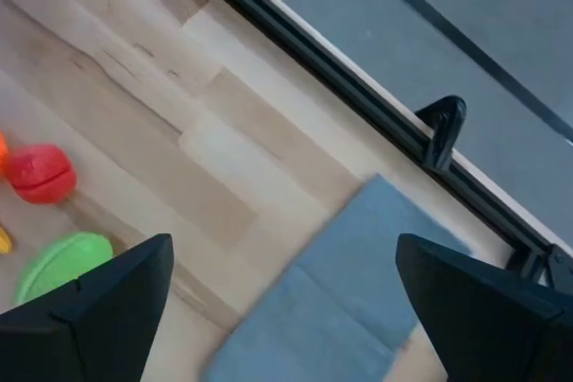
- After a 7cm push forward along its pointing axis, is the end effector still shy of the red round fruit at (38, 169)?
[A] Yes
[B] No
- [A] Yes
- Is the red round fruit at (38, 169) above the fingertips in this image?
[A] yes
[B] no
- [A] yes
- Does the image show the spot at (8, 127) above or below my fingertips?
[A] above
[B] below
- [A] above
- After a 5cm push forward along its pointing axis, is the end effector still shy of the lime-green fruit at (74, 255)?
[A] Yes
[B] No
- [A] Yes
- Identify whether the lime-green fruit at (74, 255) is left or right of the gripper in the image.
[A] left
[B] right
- [A] left
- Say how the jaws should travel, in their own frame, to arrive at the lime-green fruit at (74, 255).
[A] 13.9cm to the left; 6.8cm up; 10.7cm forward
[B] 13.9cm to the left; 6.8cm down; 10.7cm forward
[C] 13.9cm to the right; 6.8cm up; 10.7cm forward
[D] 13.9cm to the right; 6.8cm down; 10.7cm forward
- [B] 13.9cm to the left; 6.8cm down; 10.7cm forward
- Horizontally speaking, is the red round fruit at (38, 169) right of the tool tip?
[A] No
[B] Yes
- [A] No
